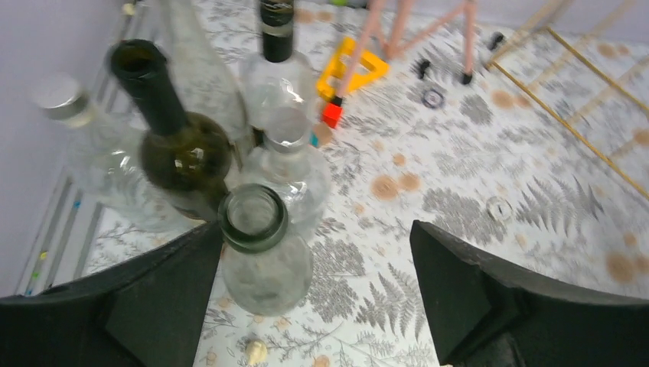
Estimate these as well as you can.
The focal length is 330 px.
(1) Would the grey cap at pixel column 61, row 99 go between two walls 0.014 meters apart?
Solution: no
